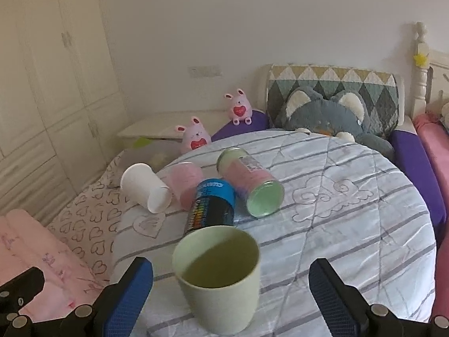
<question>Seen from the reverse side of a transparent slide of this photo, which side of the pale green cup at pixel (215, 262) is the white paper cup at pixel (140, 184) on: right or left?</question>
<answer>right</answer>
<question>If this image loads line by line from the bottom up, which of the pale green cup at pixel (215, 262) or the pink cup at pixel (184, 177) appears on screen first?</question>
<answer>the pale green cup</answer>
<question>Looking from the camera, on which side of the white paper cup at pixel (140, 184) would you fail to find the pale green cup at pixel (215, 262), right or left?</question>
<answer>left</answer>
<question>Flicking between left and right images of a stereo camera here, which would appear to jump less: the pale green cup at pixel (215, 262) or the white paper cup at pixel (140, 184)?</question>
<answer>the white paper cup</answer>
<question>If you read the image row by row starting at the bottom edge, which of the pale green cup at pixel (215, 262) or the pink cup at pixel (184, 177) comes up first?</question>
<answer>the pale green cup</answer>
